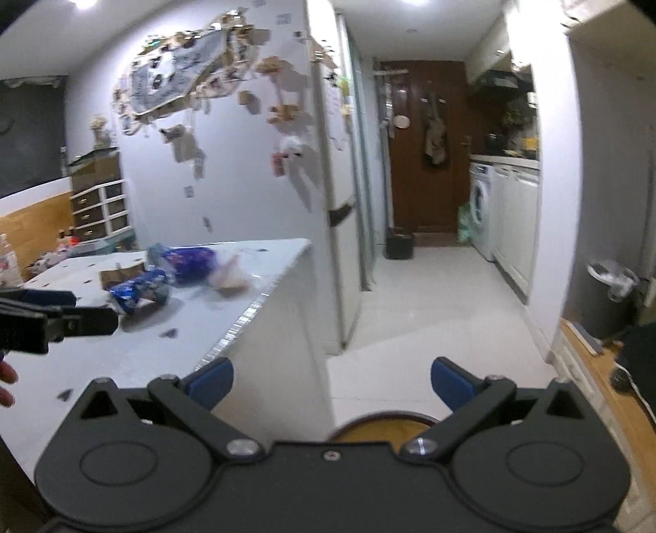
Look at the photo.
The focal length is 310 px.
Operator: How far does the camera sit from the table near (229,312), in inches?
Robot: 16.2 in.
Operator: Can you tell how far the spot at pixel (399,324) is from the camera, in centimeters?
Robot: 170.6 cm.
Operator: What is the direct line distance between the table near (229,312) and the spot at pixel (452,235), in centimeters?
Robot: 308.8 cm.
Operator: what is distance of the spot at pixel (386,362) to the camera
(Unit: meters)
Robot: 1.411 m.
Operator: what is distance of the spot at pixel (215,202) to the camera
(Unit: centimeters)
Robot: 129.8 cm.
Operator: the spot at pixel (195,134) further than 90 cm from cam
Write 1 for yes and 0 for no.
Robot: 1
